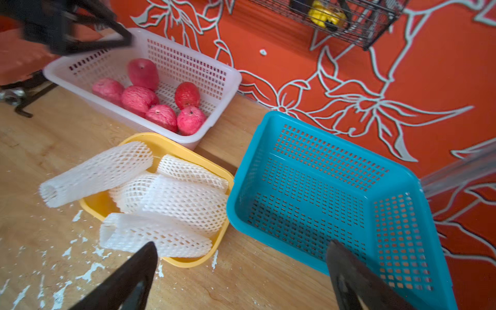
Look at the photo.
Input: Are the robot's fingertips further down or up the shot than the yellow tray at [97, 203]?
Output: down
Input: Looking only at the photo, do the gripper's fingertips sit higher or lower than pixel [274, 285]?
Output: higher
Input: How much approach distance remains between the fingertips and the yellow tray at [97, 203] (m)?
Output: 0.159 meters
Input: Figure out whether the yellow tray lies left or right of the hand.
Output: left
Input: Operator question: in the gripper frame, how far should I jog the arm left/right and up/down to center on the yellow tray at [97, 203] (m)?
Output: left: 0.246 meters, down: 0.116 meters
